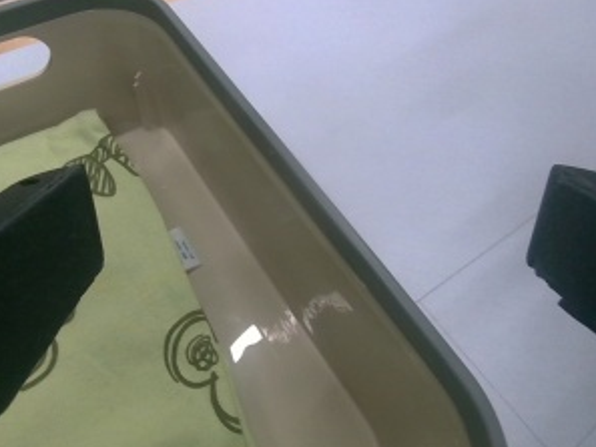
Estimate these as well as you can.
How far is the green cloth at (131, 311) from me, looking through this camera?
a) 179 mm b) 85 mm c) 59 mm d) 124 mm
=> a)
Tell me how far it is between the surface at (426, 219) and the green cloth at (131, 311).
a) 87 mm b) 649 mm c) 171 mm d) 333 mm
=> c)
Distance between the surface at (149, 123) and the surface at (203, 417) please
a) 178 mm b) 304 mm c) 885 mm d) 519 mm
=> a)
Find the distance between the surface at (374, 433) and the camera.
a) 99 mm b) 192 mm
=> b)
